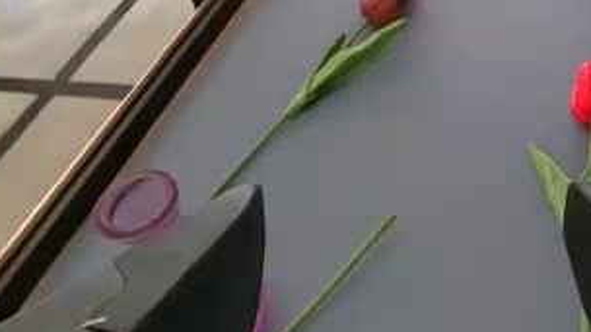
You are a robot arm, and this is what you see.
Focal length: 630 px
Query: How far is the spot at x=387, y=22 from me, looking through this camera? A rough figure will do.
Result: 0.50m.
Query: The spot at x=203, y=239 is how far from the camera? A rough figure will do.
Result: 0.09m.
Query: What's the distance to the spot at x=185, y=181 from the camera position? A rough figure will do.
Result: 0.45m.
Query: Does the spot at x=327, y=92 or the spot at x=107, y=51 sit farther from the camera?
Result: The spot at x=107, y=51.
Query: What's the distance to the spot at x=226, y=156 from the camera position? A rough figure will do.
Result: 0.45m.
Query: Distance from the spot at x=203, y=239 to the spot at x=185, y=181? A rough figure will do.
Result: 0.37m.
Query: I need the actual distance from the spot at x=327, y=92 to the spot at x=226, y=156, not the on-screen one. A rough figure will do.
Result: 0.09m.
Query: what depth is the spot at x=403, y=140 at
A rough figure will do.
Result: 0.42m.
